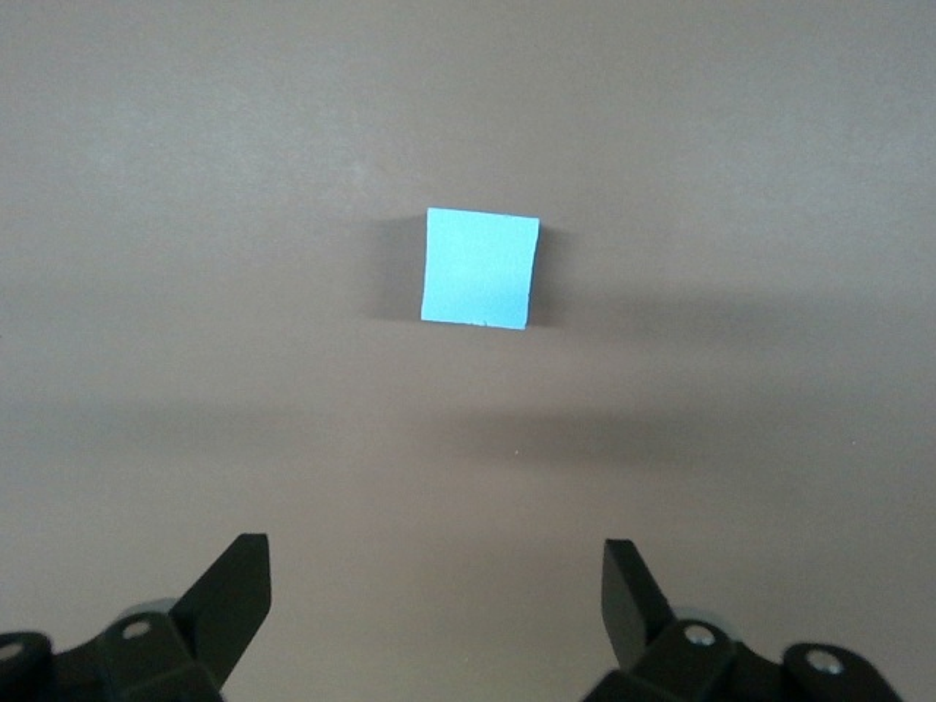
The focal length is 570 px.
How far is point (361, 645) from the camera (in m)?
0.423
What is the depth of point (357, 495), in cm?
39.7
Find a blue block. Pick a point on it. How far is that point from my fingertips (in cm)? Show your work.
Where the fingertips would meet: pixel (437, 571), depth: about 16.4 cm
Blue block: pixel (478, 252), depth: about 30.2 cm
Ahead = object depth - fingertip depth = 30.2 - 16.4 = 13.8 cm
Right of the fingertips: about 1.4 cm
Down from the fingertips: about -11.8 cm
Distance = sqrt(ahead^2 + right^2 + down^2) = sqrt(13.8^2 + 1.4^2 + (-11.8)^2) = 18.2 cm
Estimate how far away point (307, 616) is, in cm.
41.8
